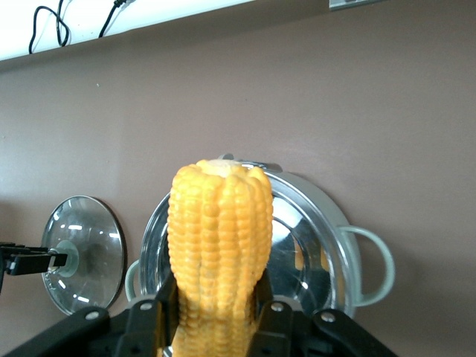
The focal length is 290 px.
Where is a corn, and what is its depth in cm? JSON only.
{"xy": [220, 201], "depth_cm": 11.5}
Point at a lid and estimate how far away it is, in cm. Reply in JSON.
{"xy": [83, 230], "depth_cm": 57.0}
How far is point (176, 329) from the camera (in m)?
0.133
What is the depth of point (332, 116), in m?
0.396
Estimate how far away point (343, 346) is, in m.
0.093
